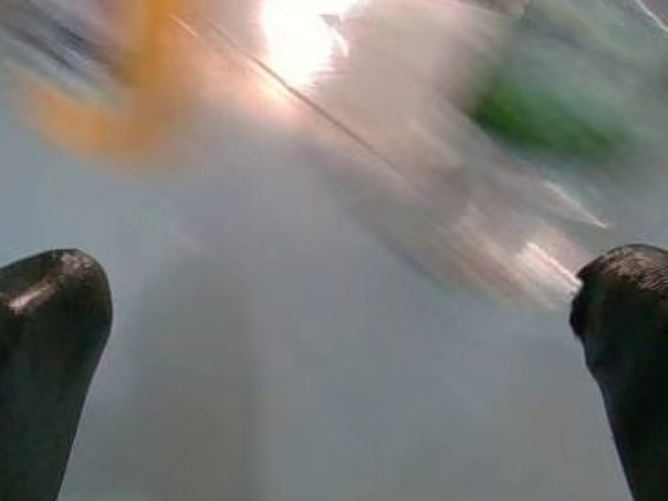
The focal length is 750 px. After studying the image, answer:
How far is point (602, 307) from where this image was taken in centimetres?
9.9

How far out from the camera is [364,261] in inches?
10.76

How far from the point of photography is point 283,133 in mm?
333

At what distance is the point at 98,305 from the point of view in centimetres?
9.9

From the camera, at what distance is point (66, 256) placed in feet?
0.32

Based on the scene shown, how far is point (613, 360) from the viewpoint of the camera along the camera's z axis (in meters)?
0.10

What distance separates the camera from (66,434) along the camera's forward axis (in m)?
0.09

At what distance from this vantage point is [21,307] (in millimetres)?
75
